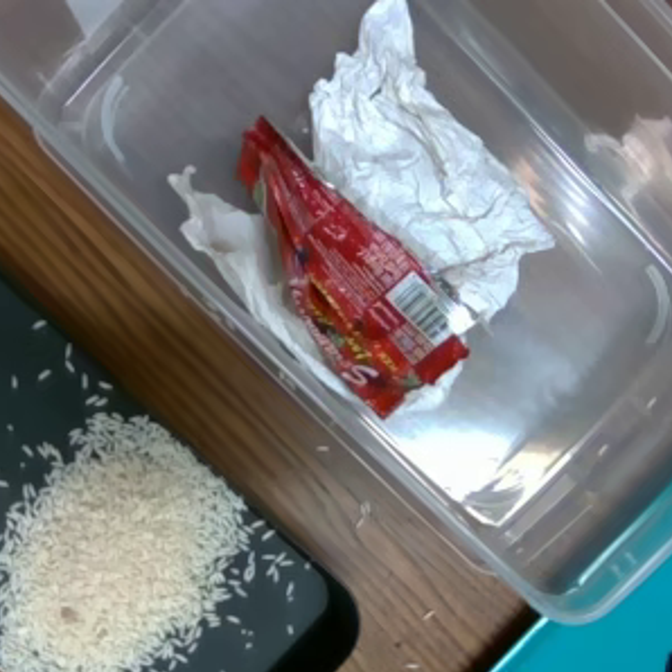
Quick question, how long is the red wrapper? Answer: approx. 13.0 centimetres
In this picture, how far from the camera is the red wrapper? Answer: approx. 31.5 centimetres
